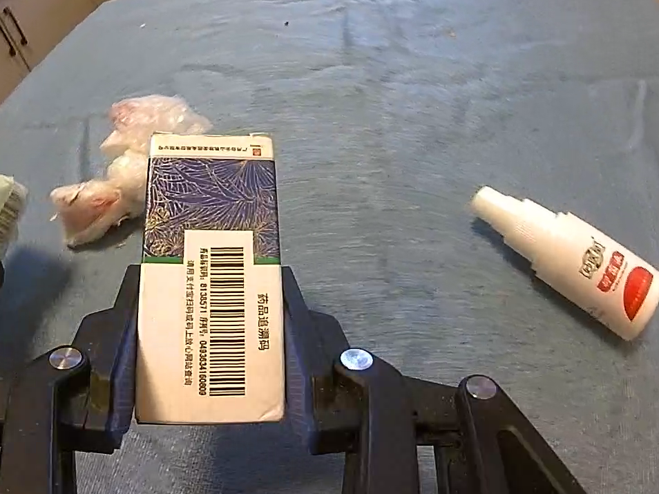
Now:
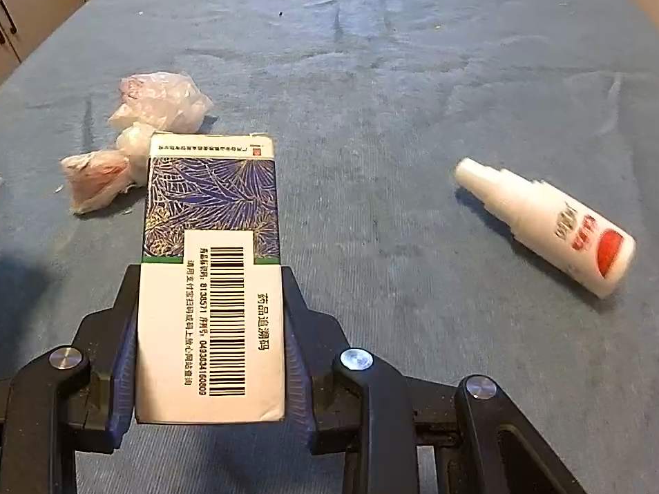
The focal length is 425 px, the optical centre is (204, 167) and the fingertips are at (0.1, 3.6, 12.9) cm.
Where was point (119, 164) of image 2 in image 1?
[110, 195]
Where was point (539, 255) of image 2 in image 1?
[562, 295]
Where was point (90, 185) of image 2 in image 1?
[81, 217]
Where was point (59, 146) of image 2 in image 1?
[59, 169]
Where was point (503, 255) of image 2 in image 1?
[522, 292]
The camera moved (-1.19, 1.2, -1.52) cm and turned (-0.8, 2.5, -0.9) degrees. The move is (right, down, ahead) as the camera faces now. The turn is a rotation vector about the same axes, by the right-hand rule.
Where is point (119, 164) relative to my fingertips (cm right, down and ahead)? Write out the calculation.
In image 1: (110, 195)
Lens distortion: small
With the camera's turn undone = (110, 195) rotated by (0.8, -2.5, 0.9) degrees = (90, 188)
Parallax in x = 90 - 119 = -29 px
Pixels from centre = 90 - 204 = -114 px
Depth = (focal length * move right - pixels from centre * move ahead) / parallax = (425 * (-1.19) - (-114) * (-1.52)) / (-29) = (-505.75 - 173.28) / (-29) = -679.03 / (-29) = 23.4 cm
Right of the camera = (x - centre x) * depth / focal length = (119 - 204) * 23.4 / 425 = -4.7 cm
Down from the camera = (y - centre y) * depth / focal length = (164 - 167) * 23.4 / 425 = -0.2 cm
Offset = (right, down, depth) - fingertips = (-4.7, -0.2, 23.4) - (0.1, 3.6, 12.9) = (-4.8, -3.8, 10.5) cm
Between the fingers? no
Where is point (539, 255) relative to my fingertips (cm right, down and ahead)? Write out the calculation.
In image 1: (562, 295)
Lens distortion: too large to triangulate
Depth by eye ~ 14.7 cm
Right of the camera ~ 15.4 cm
Down from the camera ~ 4.1 cm
Offset = (right, down, depth) - fingertips = (15.4, 4.1, 14.7) - (0.1, 3.6, 12.9) = (15.3, 0.5, 1.8) cm
Between the fingers? no
